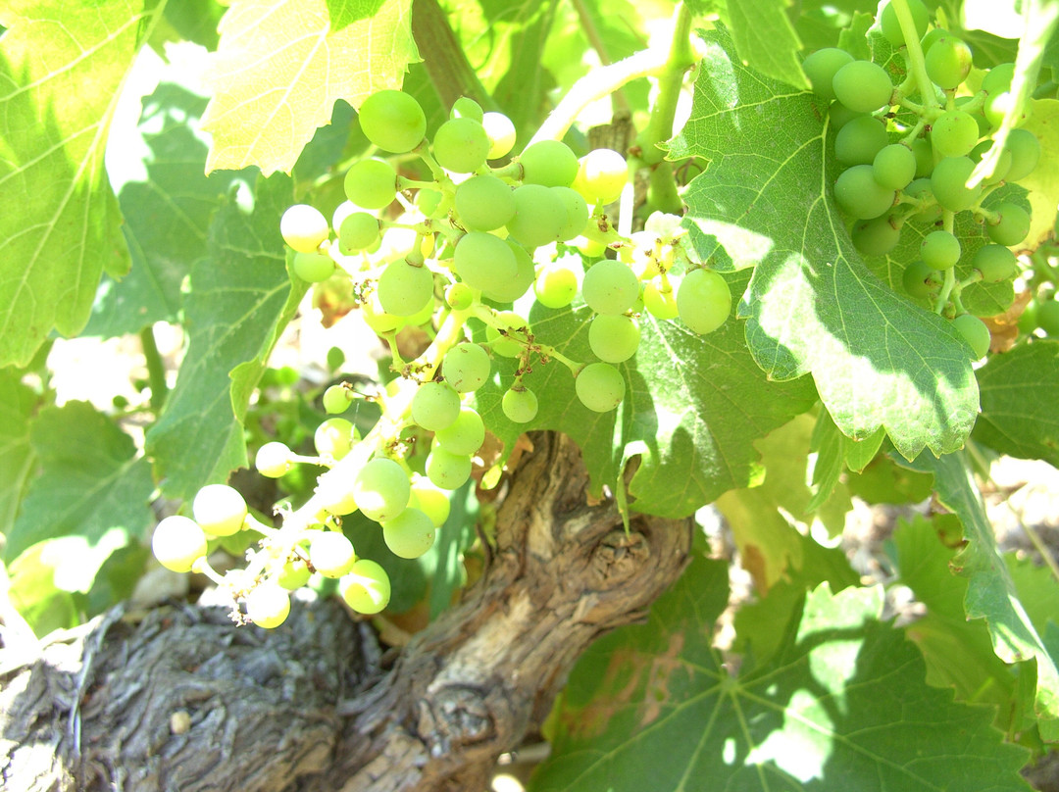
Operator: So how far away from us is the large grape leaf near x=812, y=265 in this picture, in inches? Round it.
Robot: The camera is 11 in from the large grape leaf near x=812, y=265.
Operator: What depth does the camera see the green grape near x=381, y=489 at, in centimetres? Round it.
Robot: Estimated at 24 cm.
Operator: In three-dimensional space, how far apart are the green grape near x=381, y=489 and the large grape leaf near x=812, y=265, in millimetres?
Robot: Approximately 107 mm.
